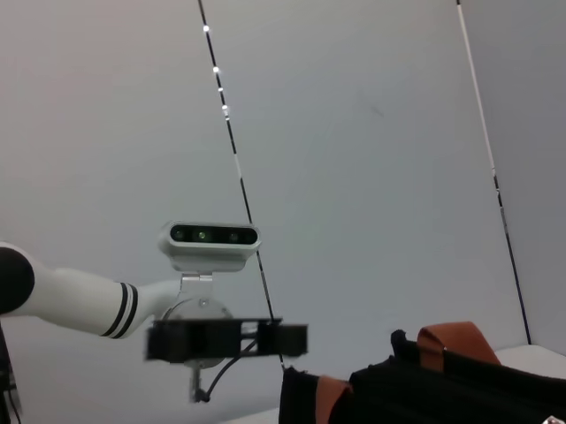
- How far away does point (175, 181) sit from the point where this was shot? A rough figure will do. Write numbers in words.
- Eighty-two centimetres
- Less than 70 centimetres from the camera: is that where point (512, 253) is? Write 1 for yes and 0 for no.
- 0
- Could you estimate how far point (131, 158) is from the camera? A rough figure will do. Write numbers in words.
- Eighty-one centimetres
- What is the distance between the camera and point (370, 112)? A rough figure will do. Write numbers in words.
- Eighty-six centimetres
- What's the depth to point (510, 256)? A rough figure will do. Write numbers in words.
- Ninety centimetres
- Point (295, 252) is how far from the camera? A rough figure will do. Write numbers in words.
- Eighty-six centimetres
